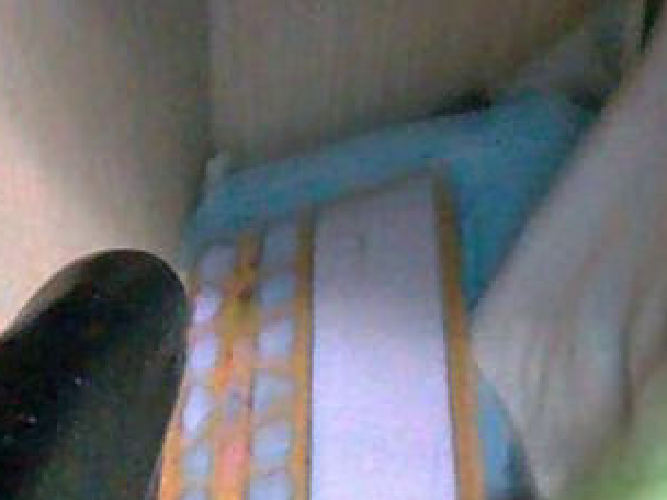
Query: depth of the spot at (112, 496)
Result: 81 mm
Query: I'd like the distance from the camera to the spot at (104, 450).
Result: 77 mm
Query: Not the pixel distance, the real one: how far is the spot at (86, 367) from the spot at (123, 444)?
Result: 10 mm
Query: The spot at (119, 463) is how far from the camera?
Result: 82 mm
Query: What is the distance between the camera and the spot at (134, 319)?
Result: 88 mm
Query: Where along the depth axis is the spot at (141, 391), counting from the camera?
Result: 88 mm
